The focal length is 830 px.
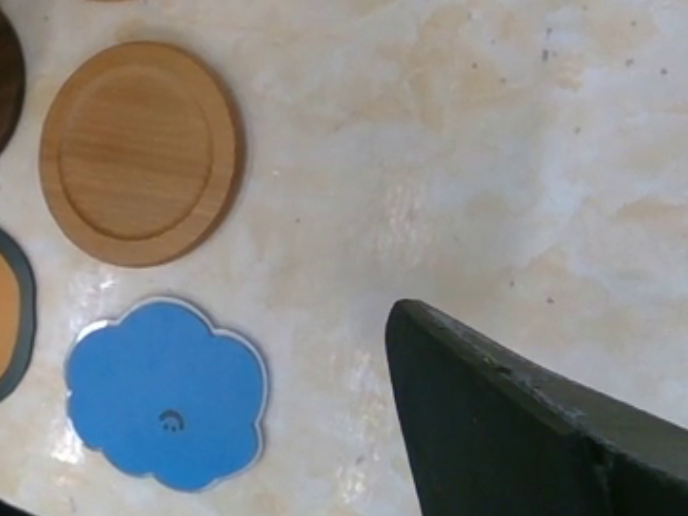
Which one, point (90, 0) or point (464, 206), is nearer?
point (464, 206)

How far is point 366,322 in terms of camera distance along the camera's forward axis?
1.002ft

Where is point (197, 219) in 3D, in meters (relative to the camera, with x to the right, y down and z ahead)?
(-0.056, -0.015, 0.312)

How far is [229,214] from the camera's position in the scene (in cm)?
31.6

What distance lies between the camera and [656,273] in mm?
284

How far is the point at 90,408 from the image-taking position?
0.33m

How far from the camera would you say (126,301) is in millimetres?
327

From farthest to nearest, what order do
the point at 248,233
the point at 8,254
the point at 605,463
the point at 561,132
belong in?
the point at 8,254
the point at 248,233
the point at 561,132
the point at 605,463

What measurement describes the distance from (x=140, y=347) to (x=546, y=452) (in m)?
0.25

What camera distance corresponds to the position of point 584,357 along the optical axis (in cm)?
29.0

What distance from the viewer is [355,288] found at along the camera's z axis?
0.31 meters

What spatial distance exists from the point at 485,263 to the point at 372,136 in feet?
0.19

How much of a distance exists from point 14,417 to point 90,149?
12.2cm

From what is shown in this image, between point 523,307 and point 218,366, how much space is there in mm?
112

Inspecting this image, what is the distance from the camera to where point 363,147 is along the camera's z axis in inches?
11.95

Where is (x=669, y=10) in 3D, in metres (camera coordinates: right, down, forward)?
(0.100, -0.078, 0.280)

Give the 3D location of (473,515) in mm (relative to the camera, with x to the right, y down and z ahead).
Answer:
(16, 34, 118)

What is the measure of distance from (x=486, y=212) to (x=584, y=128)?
40mm

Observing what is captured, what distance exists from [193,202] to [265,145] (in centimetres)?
3.5

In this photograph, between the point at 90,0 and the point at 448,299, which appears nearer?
the point at 448,299

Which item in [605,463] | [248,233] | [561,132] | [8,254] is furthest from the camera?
[8,254]

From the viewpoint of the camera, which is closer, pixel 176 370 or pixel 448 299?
pixel 448 299

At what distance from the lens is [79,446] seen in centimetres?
33.4
